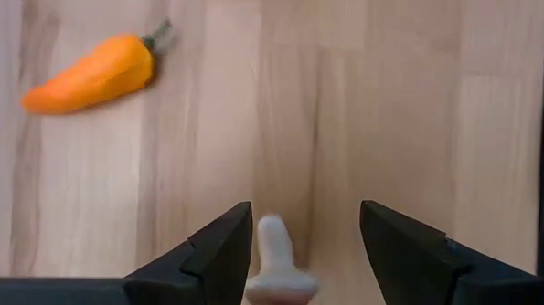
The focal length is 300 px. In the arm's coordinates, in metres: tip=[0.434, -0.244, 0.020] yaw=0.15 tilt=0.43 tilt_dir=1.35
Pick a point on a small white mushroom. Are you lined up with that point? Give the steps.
Small white mushroom: pixel (277, 268)
Spot straight below the gripper: (295, 214)
Error right in the picture ≈ -0.009 m
Error up in the picture ≈ -0.021 m
Picture right, in the arm's axes = (cos(yaw), sin(yaw)) = (cos(0.15), sin(0.15)) = (0.989, 0.149)
Picture up, in the arm's axes = (-sin(yaw), cos(yaw)) = (-0.149, 0.989)
Move = error right × picture right + error up × picture up = -0.009 × (0.989, 0.149) + (-0.021) × (-0.149, 0.989) = (-0.006, -0.022) m
Goal = tip + move = (0.434, -0.244) + (-0.006, -0.022) = (0.428, -0.266) m
Length of the move = √((-0.006)² + (-0.022)²) = 0.023 m
Lined up (within 0.02 m)? 0.023 ≥ 0.02, so no
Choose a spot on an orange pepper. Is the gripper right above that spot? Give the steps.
Orange pepper: pixel (93, 74)
Spot straight below the gripper: (295, 214)
Error right in the picture ≈ -0.077 m
Error up in the picture ≈ 0.052 m
Picture right, in the arm's axes = (cos(yaw), sin(yaw)) = (cos(0.15), sin(0.15)) = (0.989, 0.149)
Picture up, in the arm's axes = (-sin(yaw), cos(yaw)) = (-0.149, 0.989)
Move = error right × picture right + error up × picture up = -0.077 × (0.989, 0.149) + 0.052 × (-0.149, 0.989) = (-0.084, 0.040) m
Goal = tip + move = (0.434, -0.244) + (-0.084, 0.040) = (0.350, -0.204) m
Length of the move = √((-0.084)² + 0.040²) = 0.093 m
Lined up (within 0.02 m)? 0.093 ≥ 0.02, so no
